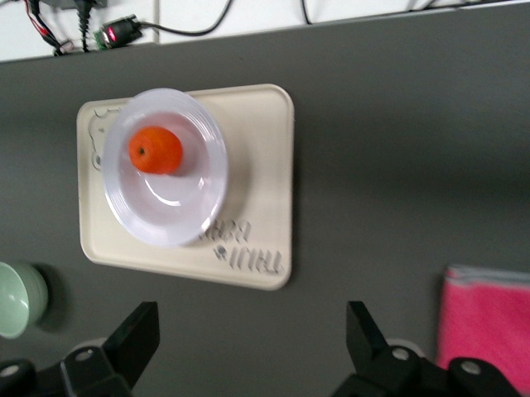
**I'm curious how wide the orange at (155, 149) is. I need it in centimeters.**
roughly 7.1 cm

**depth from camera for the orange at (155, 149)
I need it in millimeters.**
413 mm or so.

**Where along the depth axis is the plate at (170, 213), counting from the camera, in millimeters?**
Close to 476 mm.

